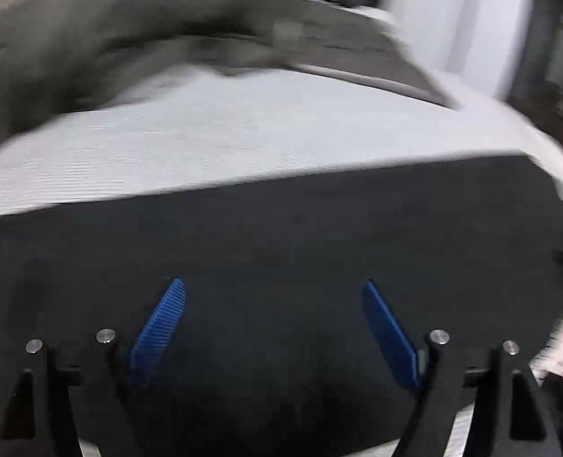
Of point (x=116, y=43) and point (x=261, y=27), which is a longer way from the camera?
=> point (x=261, y=27)
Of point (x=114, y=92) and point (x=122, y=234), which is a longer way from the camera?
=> point (x=114, y=92)
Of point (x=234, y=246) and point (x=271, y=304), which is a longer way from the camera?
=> point (x=234, y=246)
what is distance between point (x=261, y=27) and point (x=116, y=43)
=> 36.8 cm
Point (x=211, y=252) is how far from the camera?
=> 22.9 cm
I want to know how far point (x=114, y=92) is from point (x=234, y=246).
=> 42.7 cm
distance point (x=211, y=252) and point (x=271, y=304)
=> 7.0 cm
